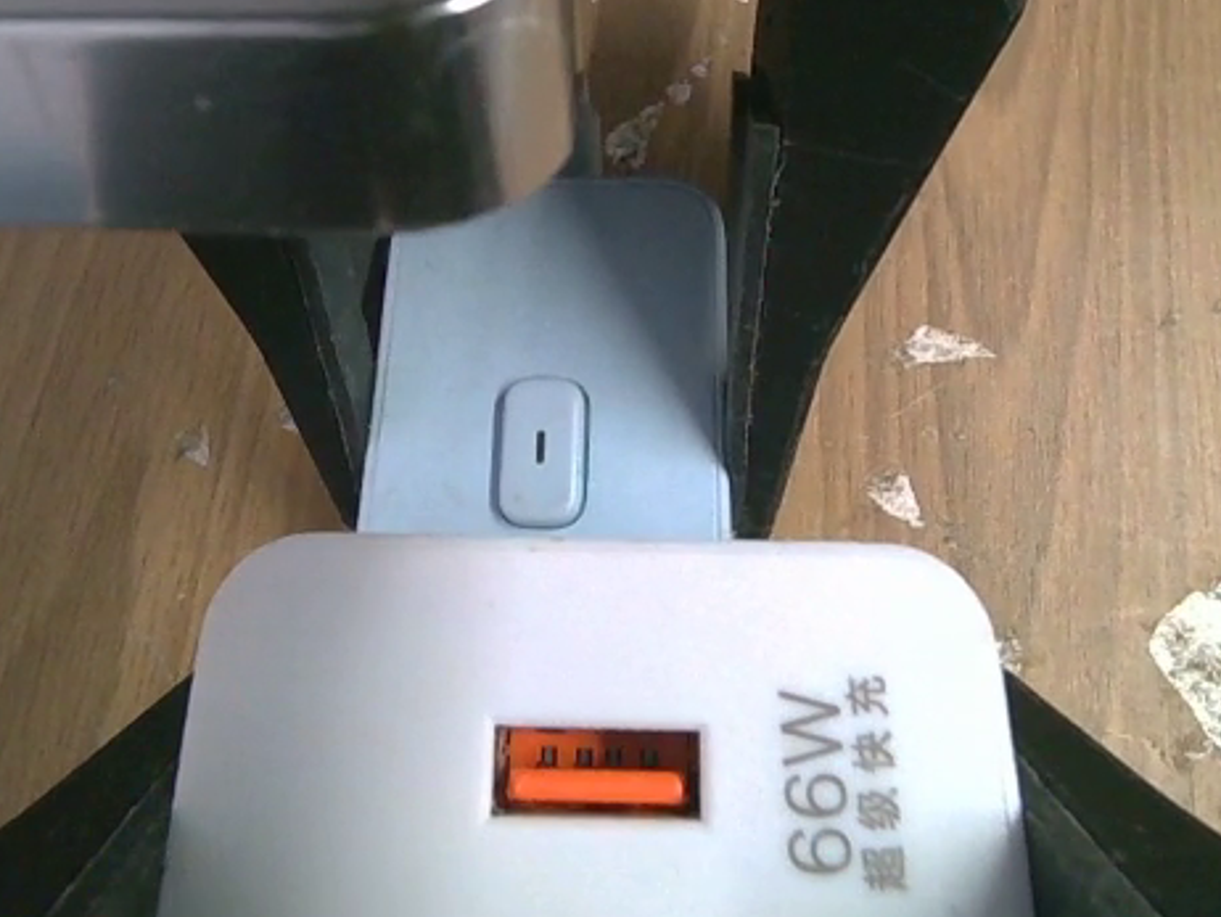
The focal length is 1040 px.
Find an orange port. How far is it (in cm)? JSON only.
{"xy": [551, 770], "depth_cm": 6.9}
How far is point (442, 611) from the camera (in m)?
0.072
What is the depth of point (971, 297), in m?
0.159
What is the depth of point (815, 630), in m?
0.071
